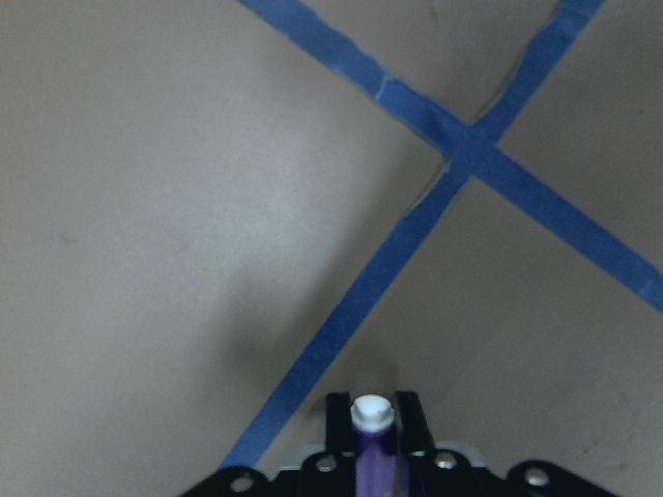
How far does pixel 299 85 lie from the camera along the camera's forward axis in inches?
5.38

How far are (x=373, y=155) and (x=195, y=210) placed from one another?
5.6 cm

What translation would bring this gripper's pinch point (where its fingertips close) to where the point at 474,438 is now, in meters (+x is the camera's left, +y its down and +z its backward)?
(-0.035, 0.007, -0.003)

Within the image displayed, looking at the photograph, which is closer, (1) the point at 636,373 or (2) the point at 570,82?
(2) the point at 570,82

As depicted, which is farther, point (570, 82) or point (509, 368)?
point (509, 368)

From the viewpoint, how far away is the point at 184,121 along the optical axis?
139 millimetres

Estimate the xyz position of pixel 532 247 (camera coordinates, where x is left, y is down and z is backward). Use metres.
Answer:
(-0.061, -0.001, -0.148)

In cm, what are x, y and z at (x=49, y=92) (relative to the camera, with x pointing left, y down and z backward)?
(8.2, -4.5, -13.7)

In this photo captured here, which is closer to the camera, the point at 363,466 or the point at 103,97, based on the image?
the point at 363,466

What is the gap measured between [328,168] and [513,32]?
0.208 ft

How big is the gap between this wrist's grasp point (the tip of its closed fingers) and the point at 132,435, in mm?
81

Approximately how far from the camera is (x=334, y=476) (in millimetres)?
108

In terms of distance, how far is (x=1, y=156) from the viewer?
0.141m

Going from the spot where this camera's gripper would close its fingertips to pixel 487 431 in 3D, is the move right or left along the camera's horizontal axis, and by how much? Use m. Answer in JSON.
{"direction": "right", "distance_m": 0.039}

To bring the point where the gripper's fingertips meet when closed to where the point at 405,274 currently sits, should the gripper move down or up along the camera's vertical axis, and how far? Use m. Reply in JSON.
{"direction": "up", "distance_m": 0.050}

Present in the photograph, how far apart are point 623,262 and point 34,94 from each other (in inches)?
7.18

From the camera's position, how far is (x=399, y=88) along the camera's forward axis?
0.137 metres

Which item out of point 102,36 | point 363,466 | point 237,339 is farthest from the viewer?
point 237,339

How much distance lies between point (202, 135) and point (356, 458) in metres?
0.097

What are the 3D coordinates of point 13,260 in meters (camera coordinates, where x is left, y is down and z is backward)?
(0.099, 0.003, -0.149)

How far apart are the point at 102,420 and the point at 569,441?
15.8 centimetres

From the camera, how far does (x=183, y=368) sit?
0.157 meters

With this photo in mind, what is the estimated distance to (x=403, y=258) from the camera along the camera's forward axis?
14.9cm

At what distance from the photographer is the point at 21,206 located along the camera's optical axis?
0.475ft

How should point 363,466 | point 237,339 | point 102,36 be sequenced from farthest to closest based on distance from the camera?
1. point 237,339
2. point 102,36
3. point 363,466

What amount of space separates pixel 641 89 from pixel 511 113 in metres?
0.037

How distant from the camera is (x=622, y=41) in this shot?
13.4 cm
